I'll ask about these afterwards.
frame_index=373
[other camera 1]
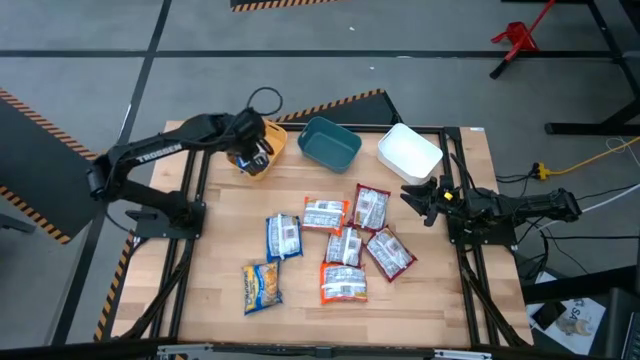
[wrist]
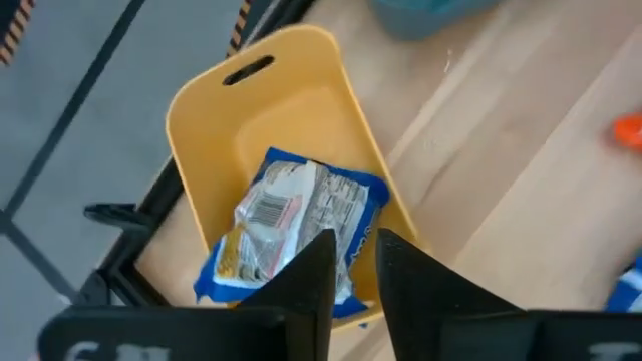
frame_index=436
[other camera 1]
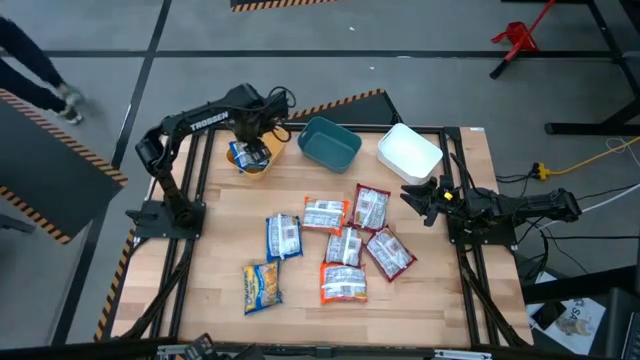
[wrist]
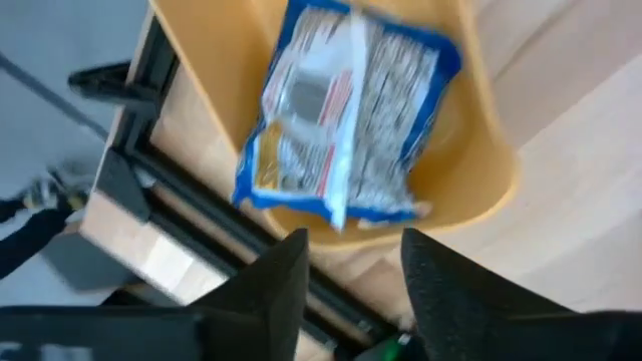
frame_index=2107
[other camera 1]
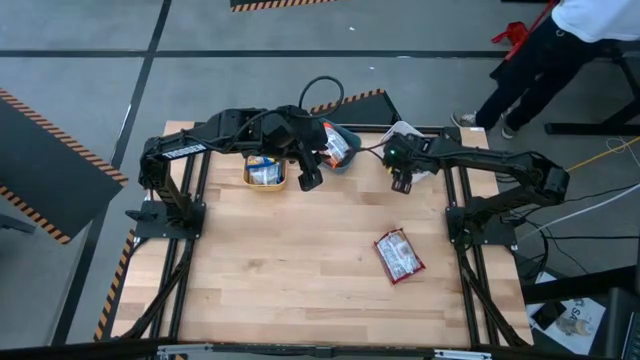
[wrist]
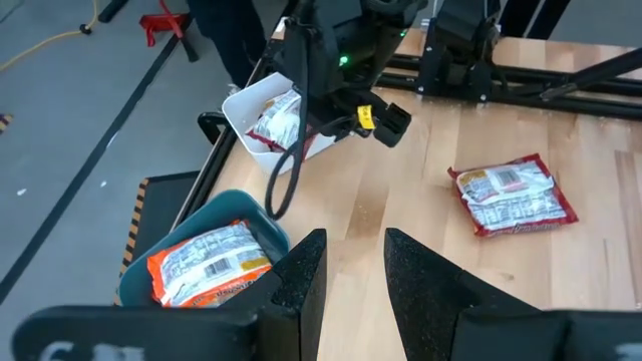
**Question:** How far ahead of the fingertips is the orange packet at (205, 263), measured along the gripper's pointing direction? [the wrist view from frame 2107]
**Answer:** 243 mm.

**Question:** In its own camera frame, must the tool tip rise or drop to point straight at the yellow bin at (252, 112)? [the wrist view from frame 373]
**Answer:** Up.

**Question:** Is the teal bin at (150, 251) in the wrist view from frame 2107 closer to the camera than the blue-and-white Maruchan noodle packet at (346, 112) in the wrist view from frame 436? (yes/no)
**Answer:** No.

